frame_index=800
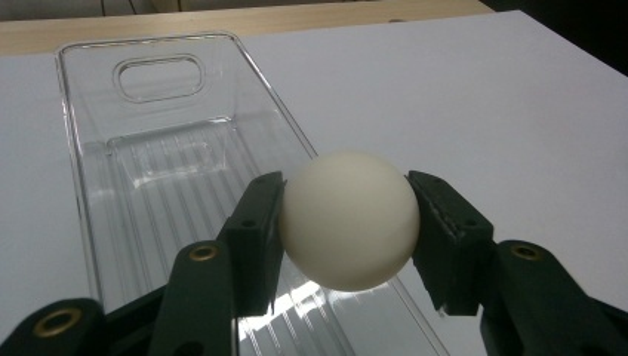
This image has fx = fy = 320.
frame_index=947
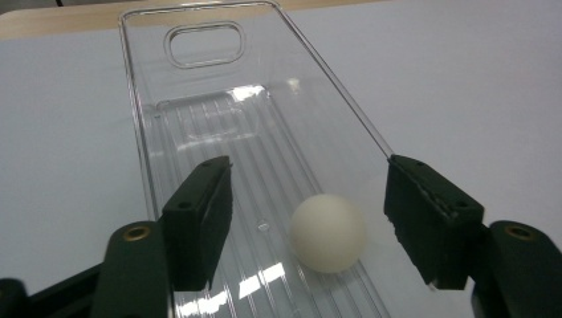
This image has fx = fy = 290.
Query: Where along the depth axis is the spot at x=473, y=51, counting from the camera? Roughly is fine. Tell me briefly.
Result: I'd say 13 inches.
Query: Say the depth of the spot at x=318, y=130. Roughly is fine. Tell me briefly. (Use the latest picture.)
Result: It's about 9 inches away.
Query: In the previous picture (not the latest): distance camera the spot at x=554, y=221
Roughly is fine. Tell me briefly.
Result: I'd estimate 10 inches.
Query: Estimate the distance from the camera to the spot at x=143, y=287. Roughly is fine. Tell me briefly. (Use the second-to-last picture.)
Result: 7 inches.
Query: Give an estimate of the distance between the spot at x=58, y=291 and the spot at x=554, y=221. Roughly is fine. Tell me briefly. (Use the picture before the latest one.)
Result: Around 14 inches, point to point.
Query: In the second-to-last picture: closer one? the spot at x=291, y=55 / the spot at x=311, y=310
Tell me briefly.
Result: Closer: the spot at x=311, y=310
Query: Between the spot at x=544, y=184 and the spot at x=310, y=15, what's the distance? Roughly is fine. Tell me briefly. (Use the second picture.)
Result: ~11 inches
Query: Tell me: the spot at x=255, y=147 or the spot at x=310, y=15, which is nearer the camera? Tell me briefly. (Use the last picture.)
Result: The spot at x=255, y=147 is closer.
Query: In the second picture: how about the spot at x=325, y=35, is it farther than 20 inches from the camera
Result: no
